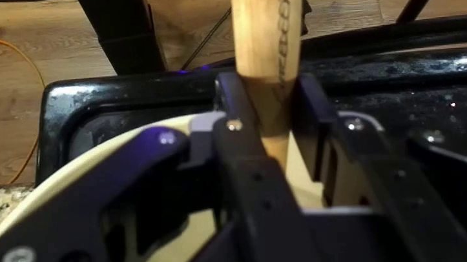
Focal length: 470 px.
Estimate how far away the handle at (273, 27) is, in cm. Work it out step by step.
Actual size ~ 2.2 cm
Endpoints: (233, 27), (300, 27)
Size in the image = 300 - 233 = 67 px
Depth = focal length * actual size / size in the image = 470 * 2.2 / 67 = 15.4 cm
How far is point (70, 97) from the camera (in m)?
0.345
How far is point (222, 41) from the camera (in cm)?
138.0
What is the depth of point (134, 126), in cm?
33.7
